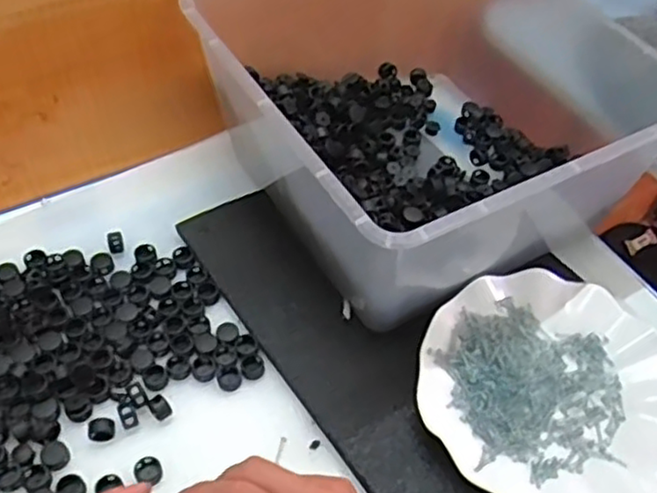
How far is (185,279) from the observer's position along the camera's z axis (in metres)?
0.549

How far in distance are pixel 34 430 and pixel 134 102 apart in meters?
0.280

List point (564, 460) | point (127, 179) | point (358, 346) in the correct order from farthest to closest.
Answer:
point (127, 179) > point (358, 346) > point (564, 460)

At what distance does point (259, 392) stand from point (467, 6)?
1.396 feet

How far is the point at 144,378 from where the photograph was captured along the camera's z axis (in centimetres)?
49.5

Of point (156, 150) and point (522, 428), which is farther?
point (156, 150)

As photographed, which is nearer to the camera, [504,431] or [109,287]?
[504,431]

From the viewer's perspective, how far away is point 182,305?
20.96 inches

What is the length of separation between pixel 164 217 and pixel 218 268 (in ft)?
0.234

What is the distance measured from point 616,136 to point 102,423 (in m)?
0.490

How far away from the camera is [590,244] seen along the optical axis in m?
0.608

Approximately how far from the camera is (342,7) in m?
0.656

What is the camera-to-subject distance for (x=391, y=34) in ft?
2.275

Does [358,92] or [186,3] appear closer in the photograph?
[186,3]

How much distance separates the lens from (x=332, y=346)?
1.680 feet

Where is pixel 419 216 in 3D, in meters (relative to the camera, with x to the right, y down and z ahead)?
(0.074, -0.024, 0.565)

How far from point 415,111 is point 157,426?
38.0 cm

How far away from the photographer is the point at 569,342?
518 mm

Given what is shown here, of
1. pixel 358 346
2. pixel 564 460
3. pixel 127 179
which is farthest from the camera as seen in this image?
pixel 127 179

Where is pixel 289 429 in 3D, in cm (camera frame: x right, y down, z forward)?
(-2.6, 12.6, 47.9)

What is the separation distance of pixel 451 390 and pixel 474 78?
372 mm

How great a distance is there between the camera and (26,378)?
1.591 feet

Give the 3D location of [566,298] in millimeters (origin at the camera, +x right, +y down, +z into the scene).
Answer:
(183, 40, 527)
